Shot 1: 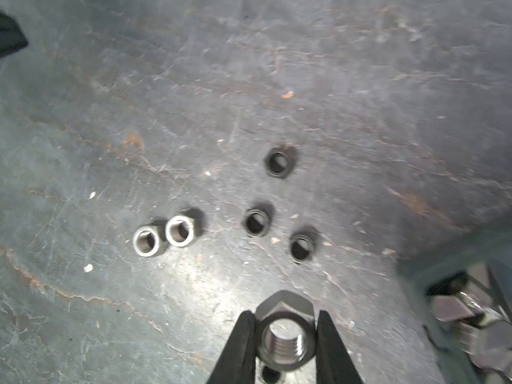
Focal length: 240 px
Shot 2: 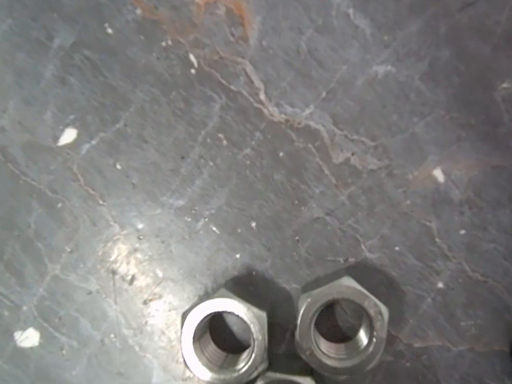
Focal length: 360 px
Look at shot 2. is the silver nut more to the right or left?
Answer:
right
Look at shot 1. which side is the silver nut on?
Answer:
left
